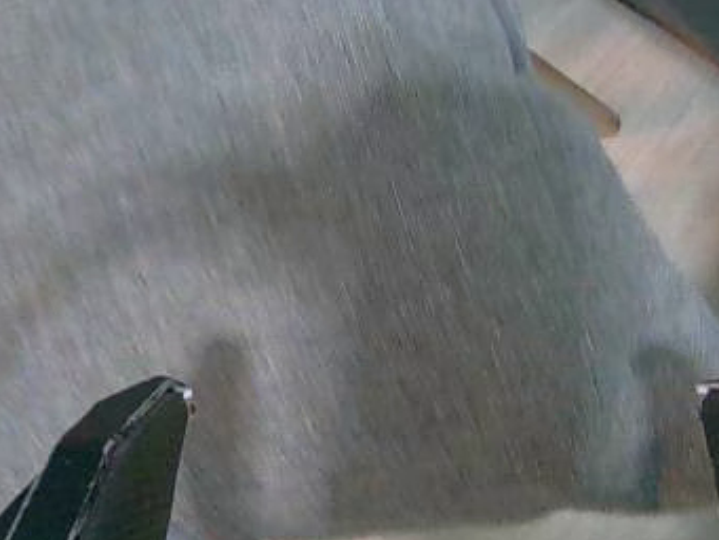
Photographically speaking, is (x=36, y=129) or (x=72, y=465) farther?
(x=36, y=129)

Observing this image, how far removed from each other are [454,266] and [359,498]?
41mm

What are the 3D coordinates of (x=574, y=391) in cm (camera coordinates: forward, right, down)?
(12.6, 3.2, 1.8)

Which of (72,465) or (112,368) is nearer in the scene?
(72,465)

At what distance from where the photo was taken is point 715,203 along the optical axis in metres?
0.609

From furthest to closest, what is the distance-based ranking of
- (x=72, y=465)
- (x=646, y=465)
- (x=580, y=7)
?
(x=580, y=7)
(x=646, y=465)
(x=72, y=465)

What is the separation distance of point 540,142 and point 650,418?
0.046 meters

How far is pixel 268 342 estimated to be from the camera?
0.140 m

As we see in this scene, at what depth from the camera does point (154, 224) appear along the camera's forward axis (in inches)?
5.78

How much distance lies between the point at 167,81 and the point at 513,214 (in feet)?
0.212

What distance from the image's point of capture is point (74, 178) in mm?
152

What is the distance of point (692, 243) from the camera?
0.609 meters

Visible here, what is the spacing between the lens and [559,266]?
130 millimetres

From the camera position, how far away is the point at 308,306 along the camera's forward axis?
13.8 centimetres

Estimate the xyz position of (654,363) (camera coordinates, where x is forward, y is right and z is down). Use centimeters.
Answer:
(12.7, 4.4, 1.4)

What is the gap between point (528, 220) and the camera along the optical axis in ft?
0.434

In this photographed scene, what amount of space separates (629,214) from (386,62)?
4.7cm

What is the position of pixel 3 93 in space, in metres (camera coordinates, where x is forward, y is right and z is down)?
(0.159, -0.065, -0.032)

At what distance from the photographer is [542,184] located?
0.134 metres

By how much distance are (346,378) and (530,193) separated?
0.041m

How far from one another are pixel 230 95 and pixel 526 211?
0.054 meters

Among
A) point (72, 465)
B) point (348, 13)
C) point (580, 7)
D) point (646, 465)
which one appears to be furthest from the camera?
point (580, 7)

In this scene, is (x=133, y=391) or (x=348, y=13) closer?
(x=133, y=391)
